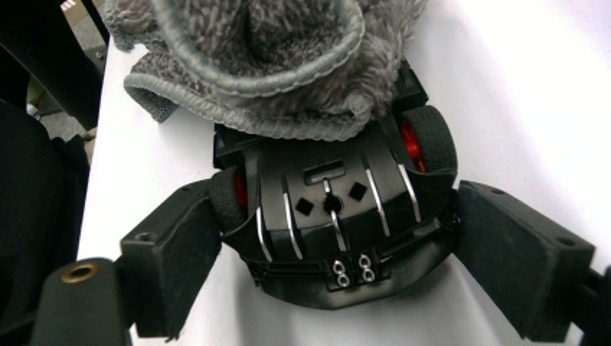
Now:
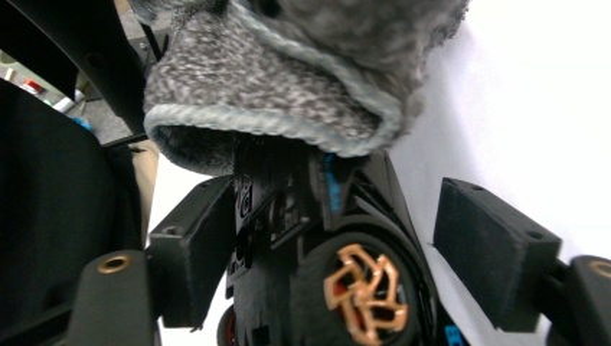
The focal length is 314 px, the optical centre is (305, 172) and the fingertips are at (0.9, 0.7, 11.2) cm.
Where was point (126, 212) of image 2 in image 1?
[76, 195]
